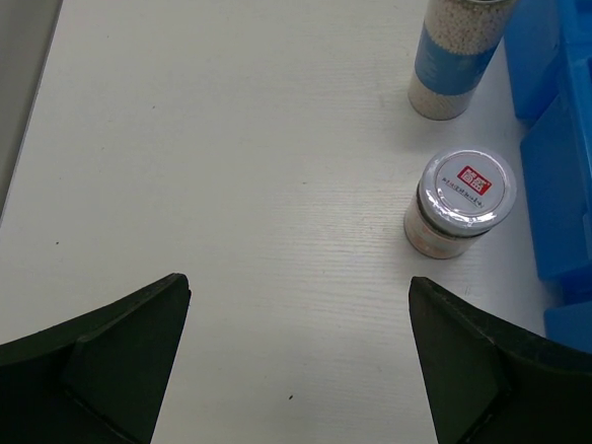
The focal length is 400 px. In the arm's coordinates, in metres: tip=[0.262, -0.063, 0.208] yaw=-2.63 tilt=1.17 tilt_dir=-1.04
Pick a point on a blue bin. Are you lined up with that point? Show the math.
Blue bin: pixel (551, 22)
Going straight down, the gripper lands at: (318, 325)
Error right in the image ≈ 0.174 m
Error up in the image ≈ 0.206 m
Image right, in the arm's axes = (cos(yaw), sin(yaw)) = (cos(-2.63), sin(-2.63)) = (-0.872, -0.490)
Image up, in the arm's axes = (-sin(yaw), cos(yaw)) = (0.490, -0.872)
Move = error right · image right + error up · image up = 0.174 · (-0.872, -0.490) + 0.206 · (0.490, -0.872) = (-0.051, -0.265) m
New position = tip + move = (0.262, -0.063) + (-0.051, -0.265) = (0.211, -0.328) m
Distance to move = √((-0.051)² + (-0.265)²) = 0.270 m
Lined up (within 0.02 m)? 0.270 ≥ 0.02, so no
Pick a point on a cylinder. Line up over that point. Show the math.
Cylinder: pixel (463, 27)
Going straight down, the gripper lands at: (318, 325)
Error right in the image ≈ 0.105 m
Error up in the image ≈ 0.189 m
Image right, in the arm's axes = (cos(yaw), sin(yaw)) = (cos(-2.63), sin(-2.63)) = (-0.872, -0.490)
Image up, in the arm's axes = (-sin(yaw), cos(yaw)) = (0.490, -0.872)
Move = error right · image right + error up · image up = 0.105 · (-0.872, -0.490) + 0.189 · (0.490, -0.872) = (0.001, -0.216) m
New position = tip + move = (0.262, -0.063) + (0.001, -0.216) = (0.263, -0.279) m
Distance to move = √(0.001² + (-0.216)²) = 0.216 m
Lined up before the move (within 0.02 m)? 0.216 ≥ 0.02, so no
